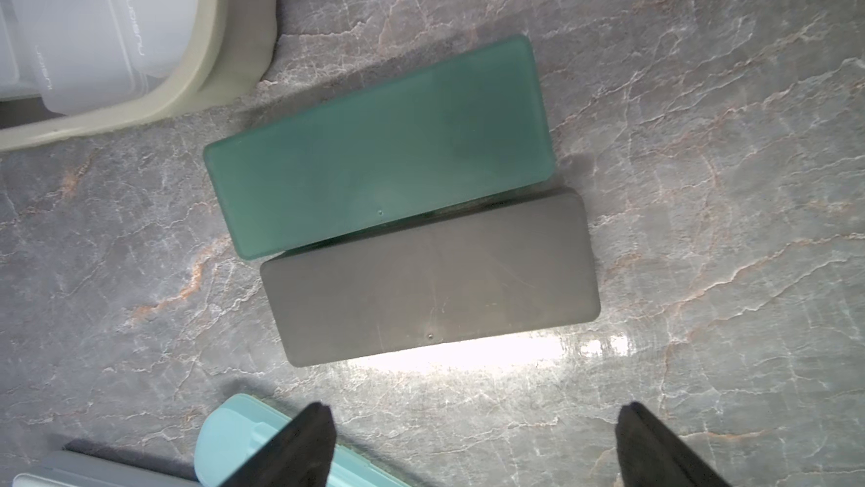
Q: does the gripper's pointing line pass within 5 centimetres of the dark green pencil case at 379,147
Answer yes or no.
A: No
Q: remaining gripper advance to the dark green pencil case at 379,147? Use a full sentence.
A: In the gripper's forward direction, the gap from the tips to the dark green pencil case at 379,147 measures 11.2 centimetres.
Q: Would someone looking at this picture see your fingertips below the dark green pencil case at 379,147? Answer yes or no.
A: Yes.
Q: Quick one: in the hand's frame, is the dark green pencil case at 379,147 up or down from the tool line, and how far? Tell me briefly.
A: Shift 5.1 centimetres up.
